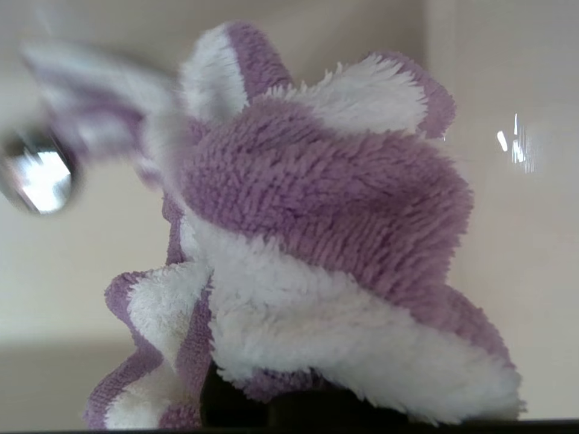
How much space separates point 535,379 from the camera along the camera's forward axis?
0.28 m

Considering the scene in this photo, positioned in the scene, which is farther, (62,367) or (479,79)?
(62,367)

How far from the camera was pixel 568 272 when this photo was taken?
26.0 cm

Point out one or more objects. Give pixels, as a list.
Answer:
- towel (318, 211)

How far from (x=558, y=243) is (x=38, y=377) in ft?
1.50

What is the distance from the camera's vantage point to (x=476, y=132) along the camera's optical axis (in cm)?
24.8

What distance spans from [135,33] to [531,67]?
0.24 m

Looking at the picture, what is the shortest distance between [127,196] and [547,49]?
319 mm

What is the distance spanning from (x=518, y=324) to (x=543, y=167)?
109mm

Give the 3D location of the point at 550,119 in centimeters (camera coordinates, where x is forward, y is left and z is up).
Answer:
(24.3, -16.3, 6.1)

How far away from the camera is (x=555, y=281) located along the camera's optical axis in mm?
262

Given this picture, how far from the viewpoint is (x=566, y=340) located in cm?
26.9

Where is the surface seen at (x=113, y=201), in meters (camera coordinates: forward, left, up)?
(0.328, 0.151, 0.014)

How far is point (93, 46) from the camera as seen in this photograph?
0.778 ft

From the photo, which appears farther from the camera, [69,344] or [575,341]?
[69,344]

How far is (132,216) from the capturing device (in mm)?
330

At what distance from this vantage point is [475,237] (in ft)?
0.85
